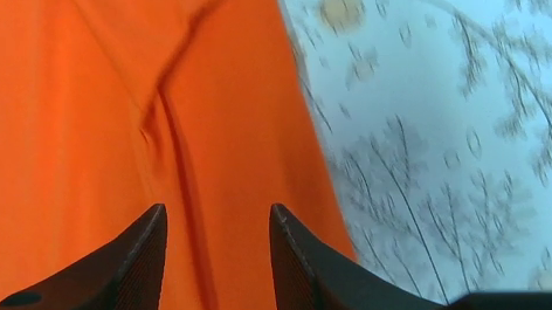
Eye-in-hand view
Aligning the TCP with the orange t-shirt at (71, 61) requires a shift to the left.
